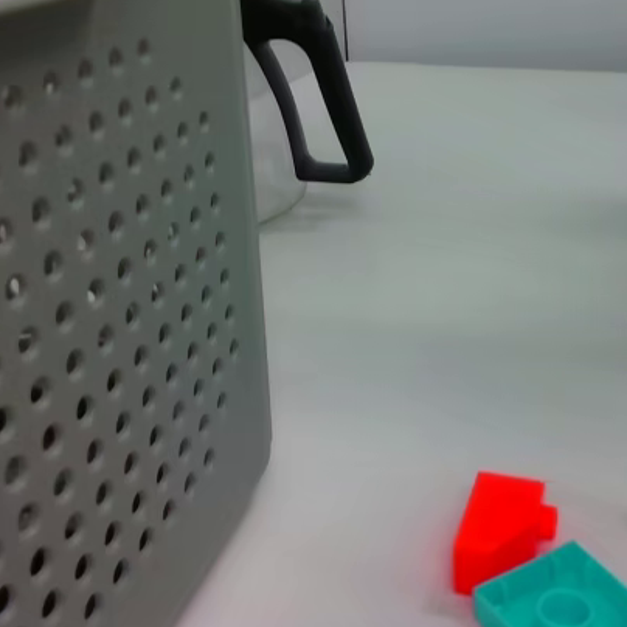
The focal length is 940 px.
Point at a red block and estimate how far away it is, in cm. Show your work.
Position in the image: (506, 519)
Opposite edges: (459, 530), (537, 544)
Apparent size = sqrt((537 - 459)^2 + (544 - 530)^2) = 79 px
Real size: about 2.1 cm
Depth = focal length * real size / apparent size = 940 * 2.1 / 79 = 25.0 cm
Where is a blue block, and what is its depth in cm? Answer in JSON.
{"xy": [562, 592], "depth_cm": 23.0}
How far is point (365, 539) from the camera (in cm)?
26.7
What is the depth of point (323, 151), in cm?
59.1
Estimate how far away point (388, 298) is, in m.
0.405
